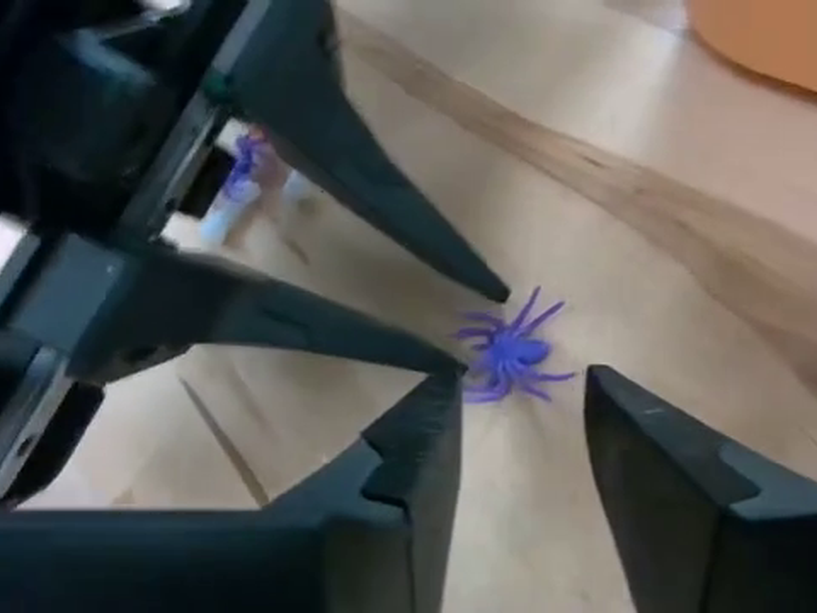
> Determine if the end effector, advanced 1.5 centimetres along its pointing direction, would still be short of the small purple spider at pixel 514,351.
Yes.
